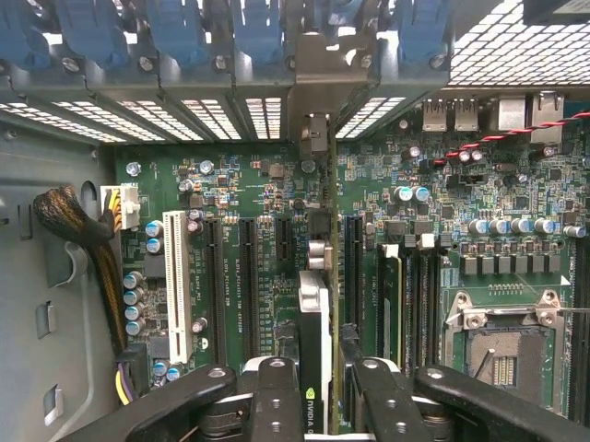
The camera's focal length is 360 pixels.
- Euclidean distance pixel 28,44 to pixel 220,411 (centimeters): 10.3
- estimated 3D distance, pixel 270,203 to pixel 191,214 (centimeters): 4.5
- pixel 270,203 or pixel 220,411 nearer camera: pixel 220,411
- which farther pixel 499,120 vs pixel 28,44: pixel 499,120
- pixel 191,214 distance from lens (centimeters): 20.3
- depth order pixel 154,27 vs pixel 431,131 - farther: pixel 431,131
